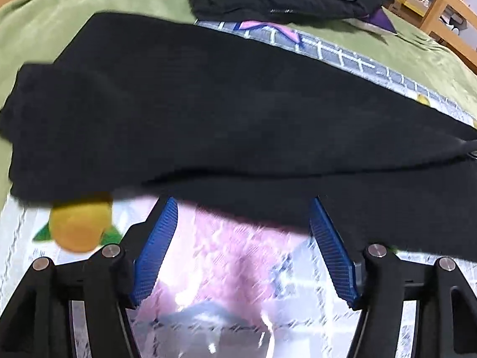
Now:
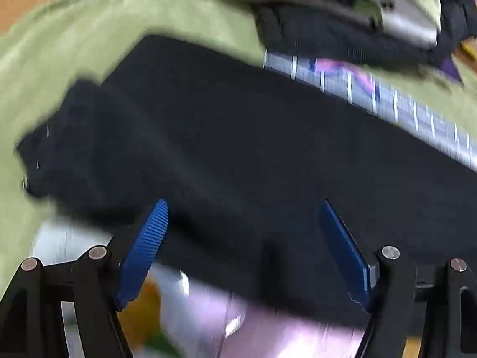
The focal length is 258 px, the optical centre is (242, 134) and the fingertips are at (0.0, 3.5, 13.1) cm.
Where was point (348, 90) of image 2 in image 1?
[270, 38]
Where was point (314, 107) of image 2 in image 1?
[240, 53]
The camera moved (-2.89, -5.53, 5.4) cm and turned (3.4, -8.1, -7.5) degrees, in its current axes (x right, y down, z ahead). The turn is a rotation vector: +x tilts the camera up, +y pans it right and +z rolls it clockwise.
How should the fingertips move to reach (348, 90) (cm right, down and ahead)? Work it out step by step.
Match in image 1: (270, 38)
Lens distortion: too large to triangulate
Depth ≈ 33.2 cm
Right of the camera ≈ 14.5 cm
Down from the camera ≈ -6.0 cm
From the fingertips = (right, down, depth) - fingertips = (14.5, -6.0, 33.2) - (0.0, 3.5, 13.1) = (14.5, -9.5, 20.1) cm
Between the fingers? no
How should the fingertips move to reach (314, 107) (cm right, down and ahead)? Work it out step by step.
Match in image 1: (240, 53)
Lens distortion: too large to triangulate
Depth ≈ 26.2 cm
Right of the camera ≈ 7.5 cm
Down from the camera ≈ -2.7 cm
From the fingertips = (right, down, depth) - fingertips = (7.5, -2.7, 26.2) - (0.0, 3.5, 13.1) = (7.5, -6.2, 13.1) cm
Between the fingers? no
